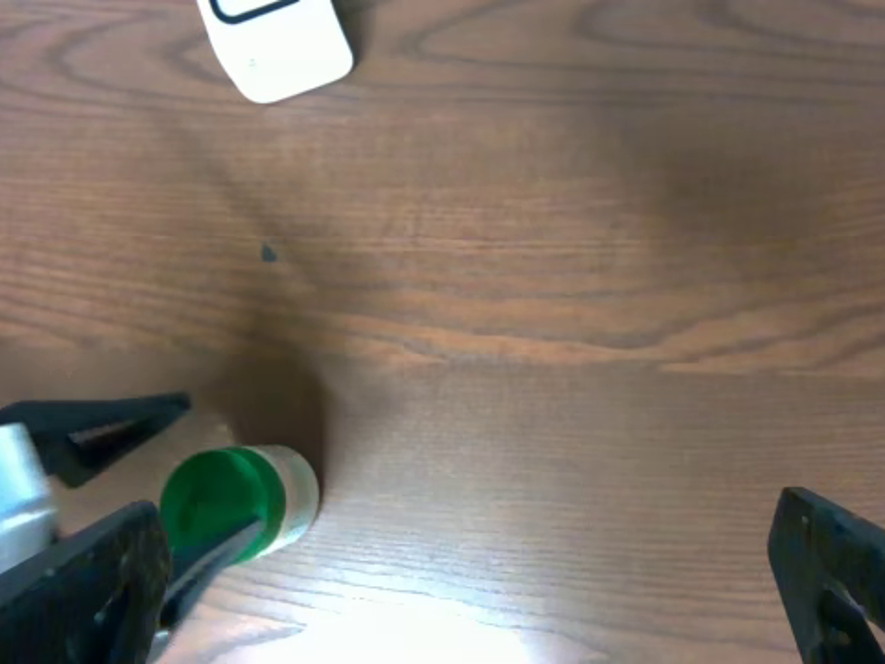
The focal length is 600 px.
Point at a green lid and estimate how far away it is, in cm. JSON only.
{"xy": [224, 489], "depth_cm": 32.3}
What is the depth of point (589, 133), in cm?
42.7
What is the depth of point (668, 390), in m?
0.39
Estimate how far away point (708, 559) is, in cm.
36.7
